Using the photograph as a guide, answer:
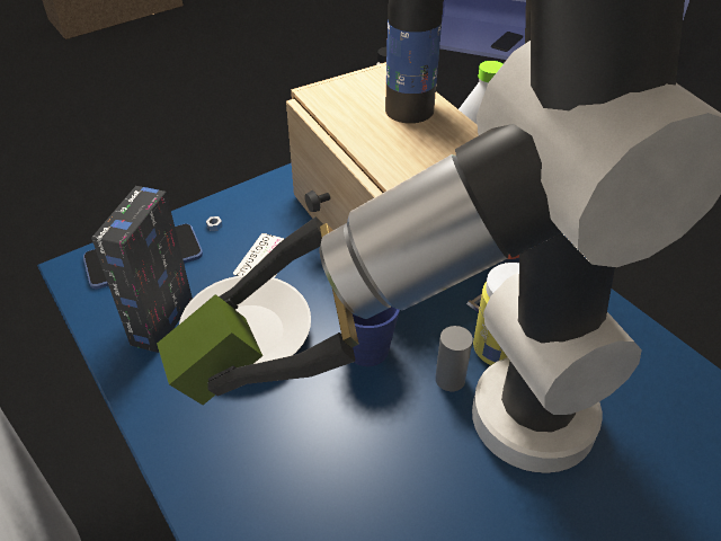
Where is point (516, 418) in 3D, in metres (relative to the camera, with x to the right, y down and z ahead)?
(0.153, 0.146, 0.692)

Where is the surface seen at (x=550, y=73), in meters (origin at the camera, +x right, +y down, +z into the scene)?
(0.097, -0.101, 0.361)

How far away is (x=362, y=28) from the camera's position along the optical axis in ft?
9.200

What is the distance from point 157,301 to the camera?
0.769 m

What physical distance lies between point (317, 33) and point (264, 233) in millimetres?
2044

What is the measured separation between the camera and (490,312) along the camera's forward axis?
65.3 cm

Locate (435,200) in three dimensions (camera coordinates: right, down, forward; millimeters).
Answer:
(42, -40, 392)

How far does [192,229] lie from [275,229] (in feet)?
0.375

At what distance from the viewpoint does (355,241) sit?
1.332 feet

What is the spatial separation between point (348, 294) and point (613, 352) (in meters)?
0.284

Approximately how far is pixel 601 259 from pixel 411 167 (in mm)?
412

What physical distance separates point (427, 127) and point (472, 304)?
0.219 meters

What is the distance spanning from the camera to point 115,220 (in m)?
0.704

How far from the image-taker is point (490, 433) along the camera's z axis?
0.692m

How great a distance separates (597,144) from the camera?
343 mm

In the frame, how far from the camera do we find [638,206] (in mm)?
364

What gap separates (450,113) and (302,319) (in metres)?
0.309

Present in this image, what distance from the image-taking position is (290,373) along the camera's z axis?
0.419m
